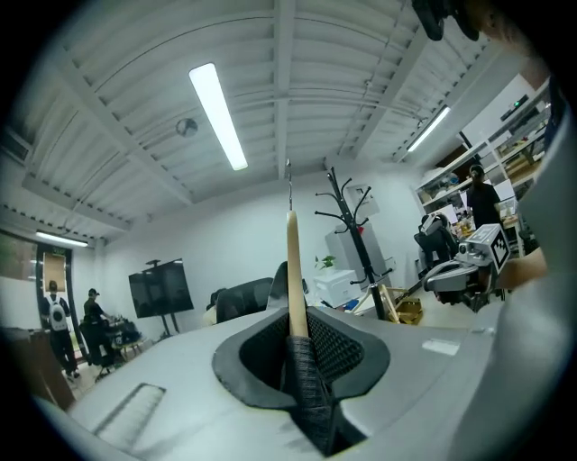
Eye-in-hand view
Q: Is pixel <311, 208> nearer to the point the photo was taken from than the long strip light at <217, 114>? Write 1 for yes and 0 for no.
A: 0
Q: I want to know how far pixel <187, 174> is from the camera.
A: That's 162.7 centimeters.
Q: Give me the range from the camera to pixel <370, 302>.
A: Its depth is about 87.6 centimeters.
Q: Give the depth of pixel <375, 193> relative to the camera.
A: Looks like 213.2 centimeters.
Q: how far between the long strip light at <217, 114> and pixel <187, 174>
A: The distance is about 128.2 centimeters.
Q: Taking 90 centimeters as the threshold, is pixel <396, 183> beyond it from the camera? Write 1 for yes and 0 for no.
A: 1
